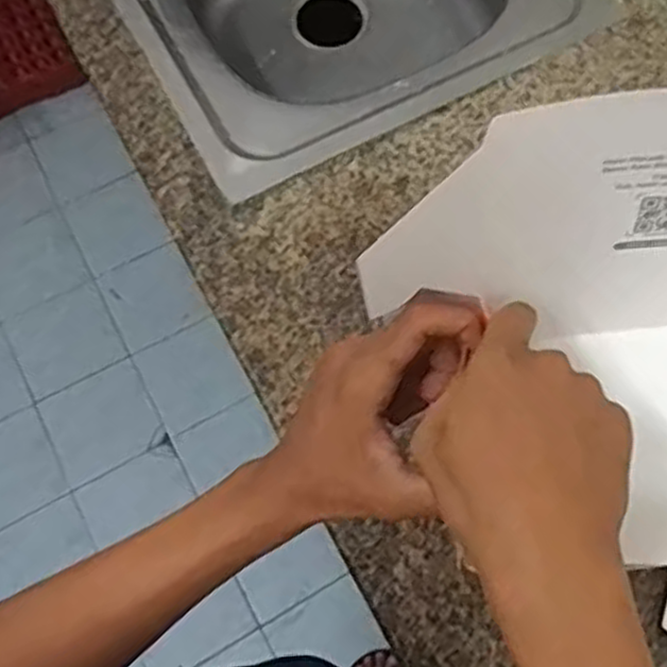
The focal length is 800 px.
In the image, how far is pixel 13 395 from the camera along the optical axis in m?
1.662

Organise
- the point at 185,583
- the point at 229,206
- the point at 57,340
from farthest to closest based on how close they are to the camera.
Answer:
the point at 57,340 → the point at 229,206 → the point at 185,583

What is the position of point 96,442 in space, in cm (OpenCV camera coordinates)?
(-43.4, 20.3, 159.3)

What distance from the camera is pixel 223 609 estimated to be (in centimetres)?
145.3

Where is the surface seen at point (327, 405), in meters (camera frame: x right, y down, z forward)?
(-0.001, 0.037, 0.417)

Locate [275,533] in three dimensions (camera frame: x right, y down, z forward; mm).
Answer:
(-28, 105, 430)

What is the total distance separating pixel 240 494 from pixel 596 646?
0.687 feet

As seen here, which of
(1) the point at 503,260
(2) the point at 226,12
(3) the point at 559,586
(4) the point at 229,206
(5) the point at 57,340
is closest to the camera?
(3) the point at 559,586

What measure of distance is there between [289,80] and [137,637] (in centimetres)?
78.4

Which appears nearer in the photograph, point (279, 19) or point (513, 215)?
point (513, 215)

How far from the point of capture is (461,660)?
0.641 m

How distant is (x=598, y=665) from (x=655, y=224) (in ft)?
0.640

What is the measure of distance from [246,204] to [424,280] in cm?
47.0

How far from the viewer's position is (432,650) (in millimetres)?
647

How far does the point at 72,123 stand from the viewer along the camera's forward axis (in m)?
1.855

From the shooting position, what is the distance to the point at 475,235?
1.154 ft

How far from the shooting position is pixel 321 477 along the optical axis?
415 mm

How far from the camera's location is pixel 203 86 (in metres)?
0.884

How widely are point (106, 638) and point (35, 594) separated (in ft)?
0.151

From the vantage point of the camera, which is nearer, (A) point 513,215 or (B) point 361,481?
(A) point 513,215

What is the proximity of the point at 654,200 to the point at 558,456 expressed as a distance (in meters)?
0.126

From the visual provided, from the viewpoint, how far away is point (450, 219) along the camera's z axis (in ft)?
1.104

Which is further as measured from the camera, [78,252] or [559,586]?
[78,252]
